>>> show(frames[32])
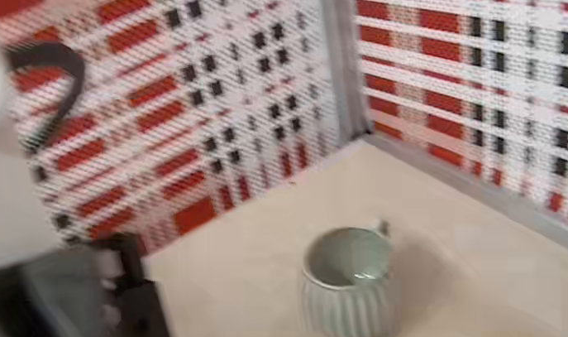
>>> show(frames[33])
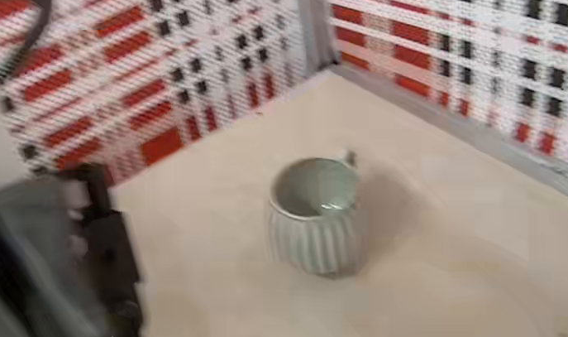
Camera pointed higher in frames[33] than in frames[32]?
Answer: No
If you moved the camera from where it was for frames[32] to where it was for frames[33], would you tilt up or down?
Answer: Down
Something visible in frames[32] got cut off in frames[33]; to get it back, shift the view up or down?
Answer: Up
